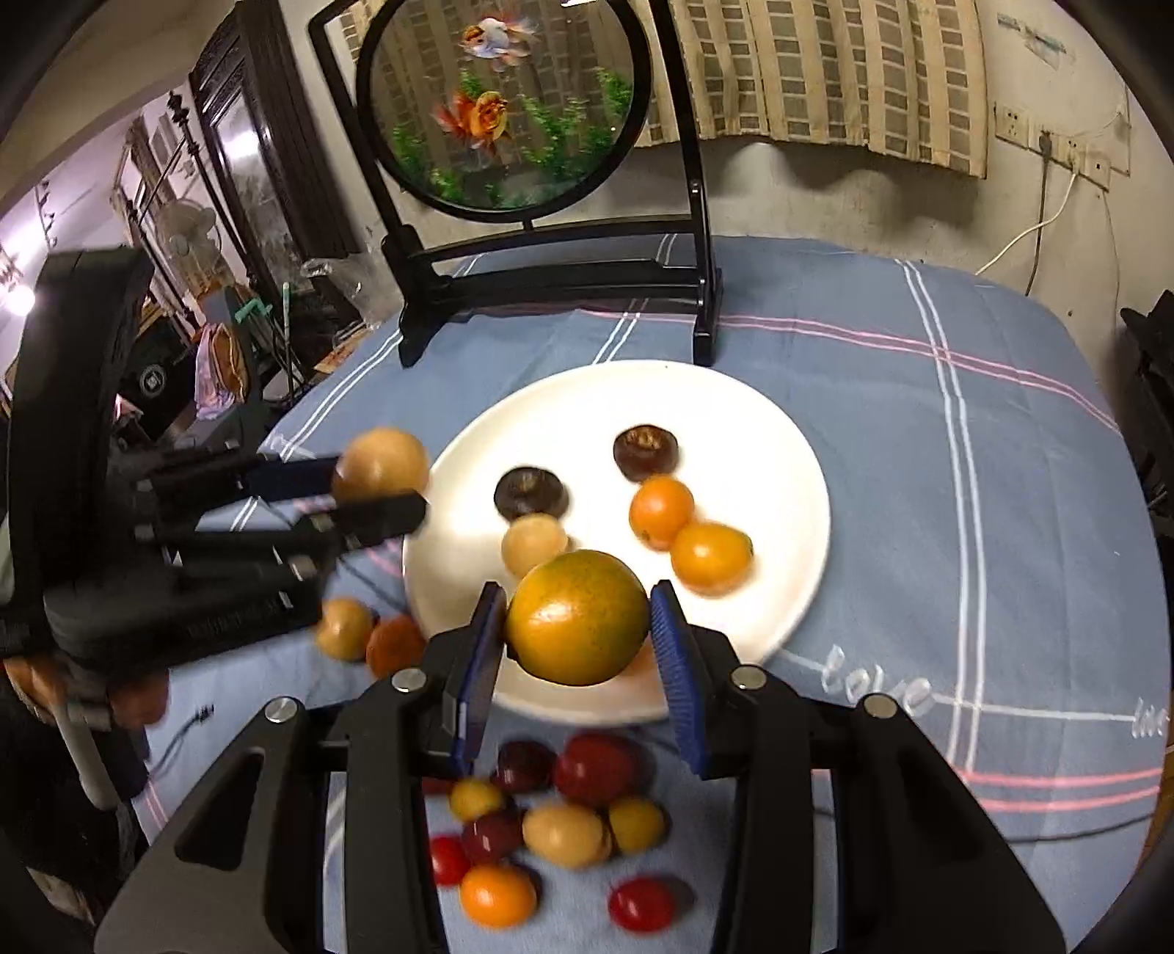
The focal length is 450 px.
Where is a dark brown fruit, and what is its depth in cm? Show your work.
Pixel: (646, 448)
Edges: (615, 462), (677, 441)
Span in pixels = √((677 − 615)² + (462 − 441)²) = 65 px
True span ≈ 4.2 cm
Distance from the camera = focal length × true span ÷ span in pixels = 450 × 4.2 ÷ 65 = 29.1 cm
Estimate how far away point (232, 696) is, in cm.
24.8
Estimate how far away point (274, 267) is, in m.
1.325
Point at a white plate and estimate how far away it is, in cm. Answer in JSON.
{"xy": [752, 472], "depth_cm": 26.7}
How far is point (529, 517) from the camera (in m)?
0.253
